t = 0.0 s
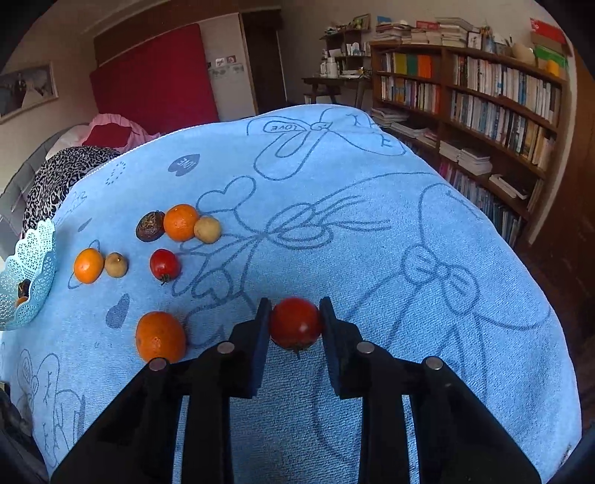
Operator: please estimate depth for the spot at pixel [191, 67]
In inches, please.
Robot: 88
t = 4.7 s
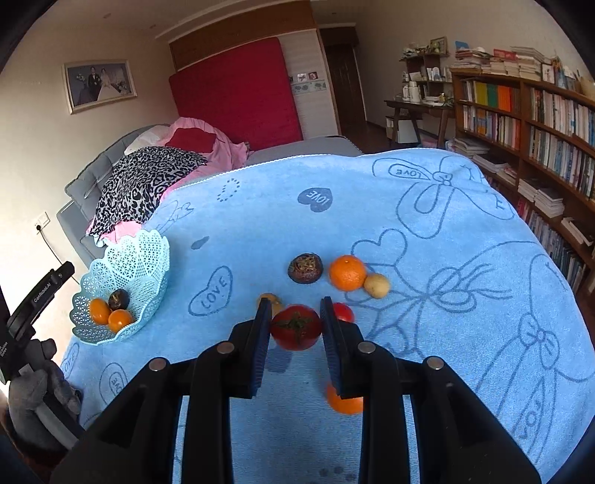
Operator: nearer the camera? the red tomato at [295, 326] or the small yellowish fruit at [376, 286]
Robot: red tomato
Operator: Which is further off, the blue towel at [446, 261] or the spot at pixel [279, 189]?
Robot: spot at pixel [279, 189]
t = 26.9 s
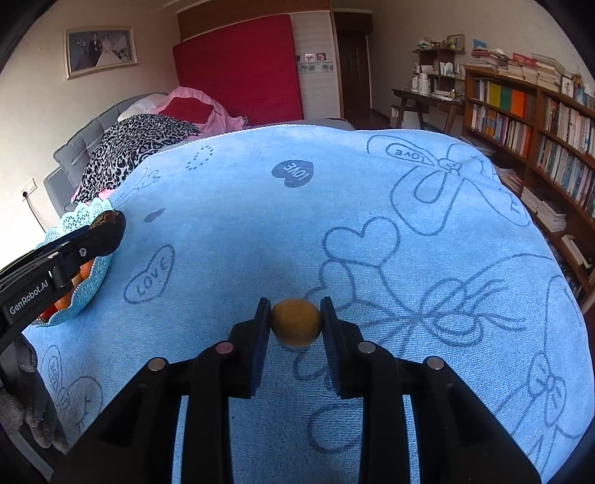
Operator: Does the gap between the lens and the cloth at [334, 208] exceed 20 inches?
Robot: No
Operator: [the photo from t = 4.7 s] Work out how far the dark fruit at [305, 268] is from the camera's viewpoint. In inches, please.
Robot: 10
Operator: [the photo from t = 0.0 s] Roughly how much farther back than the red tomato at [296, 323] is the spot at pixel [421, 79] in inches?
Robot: 40
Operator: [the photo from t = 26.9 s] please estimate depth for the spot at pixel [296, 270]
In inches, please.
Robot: 8
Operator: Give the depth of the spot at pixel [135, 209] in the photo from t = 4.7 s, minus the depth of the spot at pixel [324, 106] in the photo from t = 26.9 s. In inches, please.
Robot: -80
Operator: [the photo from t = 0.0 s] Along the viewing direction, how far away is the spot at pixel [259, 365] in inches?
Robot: 3
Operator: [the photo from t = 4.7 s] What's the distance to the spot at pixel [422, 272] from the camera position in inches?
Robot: 9
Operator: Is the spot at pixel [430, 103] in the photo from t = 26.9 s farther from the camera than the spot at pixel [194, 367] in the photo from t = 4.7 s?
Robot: Yes
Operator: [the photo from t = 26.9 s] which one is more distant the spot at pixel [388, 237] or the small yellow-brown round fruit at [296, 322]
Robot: spot at pixel [388, 237]
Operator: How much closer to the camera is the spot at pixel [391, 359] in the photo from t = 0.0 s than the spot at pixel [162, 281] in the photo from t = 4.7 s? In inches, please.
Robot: 7
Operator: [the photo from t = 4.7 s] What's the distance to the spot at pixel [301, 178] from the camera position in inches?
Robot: 18
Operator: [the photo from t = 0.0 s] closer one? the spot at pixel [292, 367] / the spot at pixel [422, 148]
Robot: spot at pixel [292, 367]
